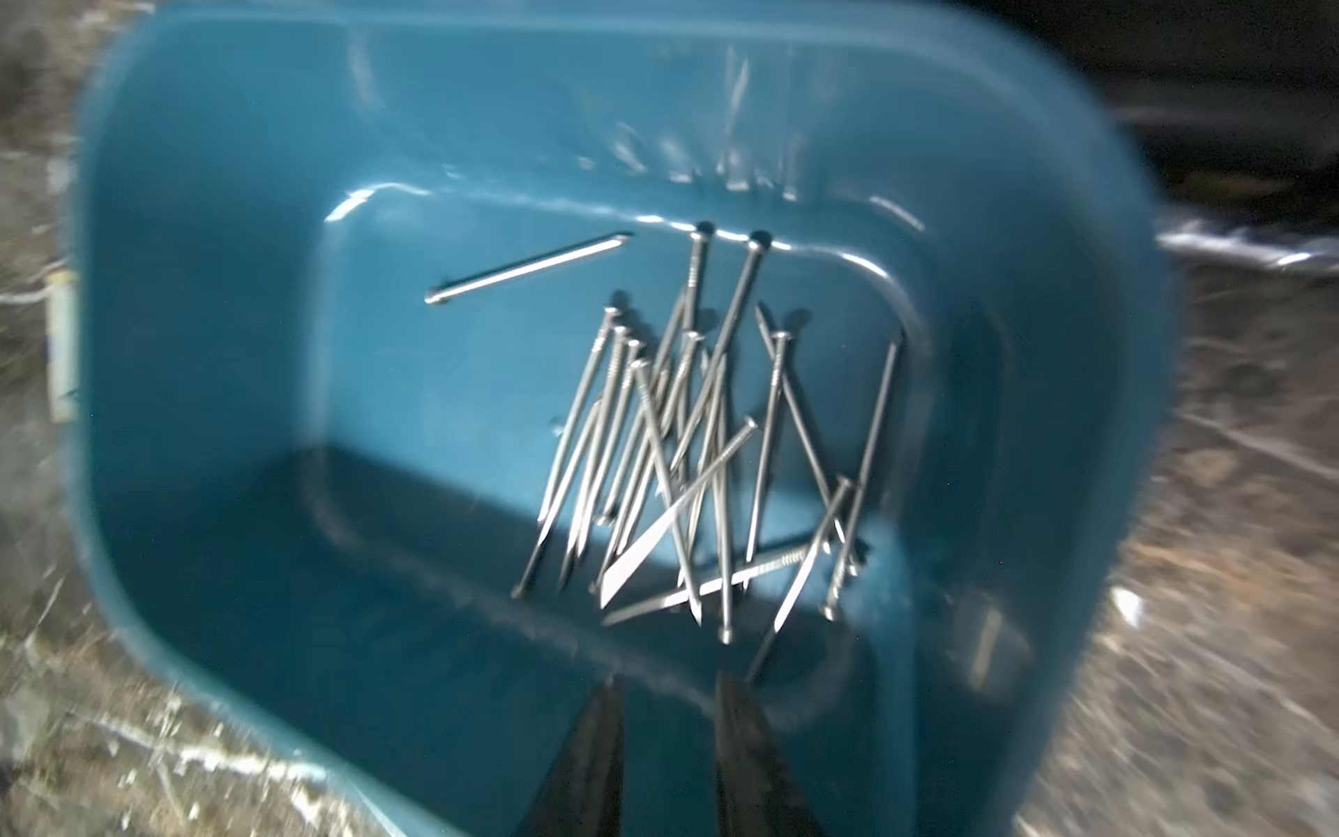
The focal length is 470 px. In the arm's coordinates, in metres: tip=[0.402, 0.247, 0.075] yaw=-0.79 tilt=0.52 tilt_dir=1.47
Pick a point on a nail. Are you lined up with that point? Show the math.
Nail: at (541, 263)
Going straight down, the gripper lands at: (727, 590)
Offset right in the image ≈ -0.063 m
Offset up in the image ≈ 0.097 m
Image right, in the arm's axes = (cos(yaw), sin(yaw)) = (cos(-0.79), sin(-0.79)) = (0.704, -0.710)
Image up, in the arm's axes = (-sin(yaw), cos(yaw)) = (0.710, 0.704)
Move = offset right × image right + offset up × image up = -0.063 × (0.704, -0.710) + 0.097 × (0.710, 0.704) = (0.025, 0.113) m
Target = tip + move = (0.402, 0.247) + (0.025, 0.113) = (0.427, 0.360) m
Length of the move = √(0.025² + 0.113²) = 0.116 m
Lined up (within 0.02 m)? 0.116 ≥ 0.02, so no
